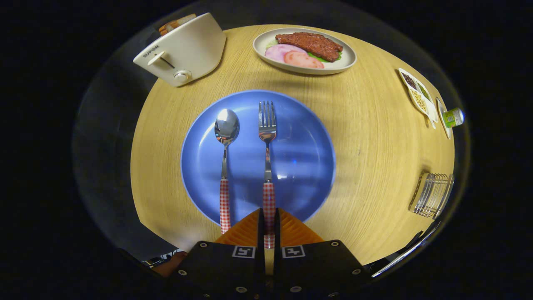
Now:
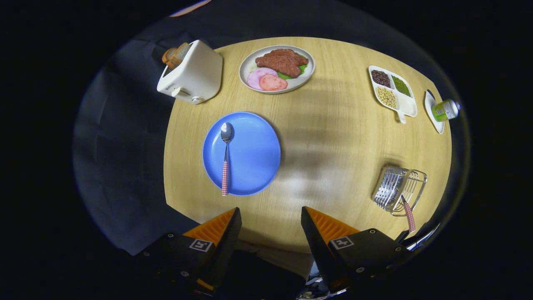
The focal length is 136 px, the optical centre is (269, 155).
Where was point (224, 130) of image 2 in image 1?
[223, 119]
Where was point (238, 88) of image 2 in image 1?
[247, 66]
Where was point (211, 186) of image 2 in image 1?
[196, 212]
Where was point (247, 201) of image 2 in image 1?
hidden
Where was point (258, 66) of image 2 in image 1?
[279, 42]
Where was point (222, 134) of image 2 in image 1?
[218, 128]
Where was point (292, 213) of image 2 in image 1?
hidden
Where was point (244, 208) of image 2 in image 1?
hidden
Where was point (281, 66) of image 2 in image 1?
[313, 46]
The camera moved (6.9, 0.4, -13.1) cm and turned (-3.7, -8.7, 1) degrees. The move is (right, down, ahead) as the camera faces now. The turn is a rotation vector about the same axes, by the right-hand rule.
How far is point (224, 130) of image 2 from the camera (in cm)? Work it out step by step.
Match in image 1: (223, 119)
Lens distortion: too large to triangulate
Estimated depth: about 30.1 cm
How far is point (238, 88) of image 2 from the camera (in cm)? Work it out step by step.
Match in image 1: (247, 66)
Lens distortion: too large to triangulate
Estimated depth: about 31.5 cm
